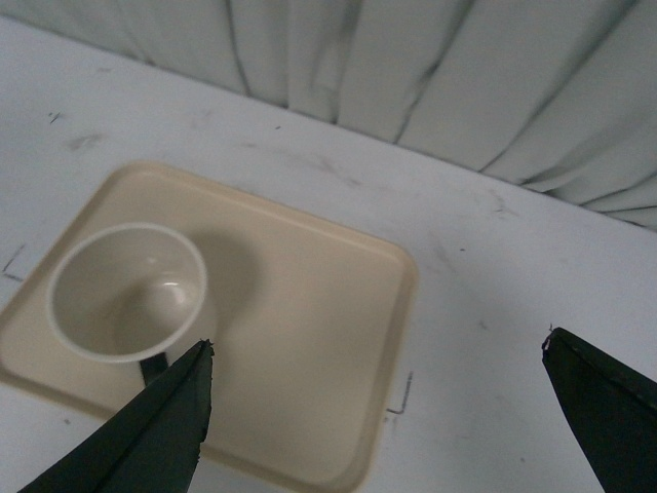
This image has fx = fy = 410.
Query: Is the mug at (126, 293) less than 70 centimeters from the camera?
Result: yes
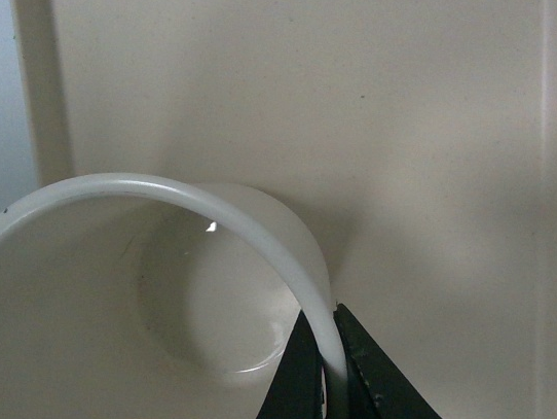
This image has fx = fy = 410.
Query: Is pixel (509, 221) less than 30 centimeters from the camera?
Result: yes
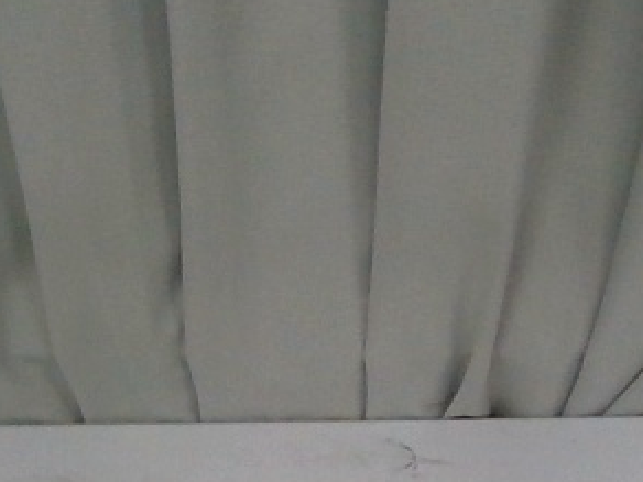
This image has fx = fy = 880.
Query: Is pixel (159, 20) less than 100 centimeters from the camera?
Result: yes
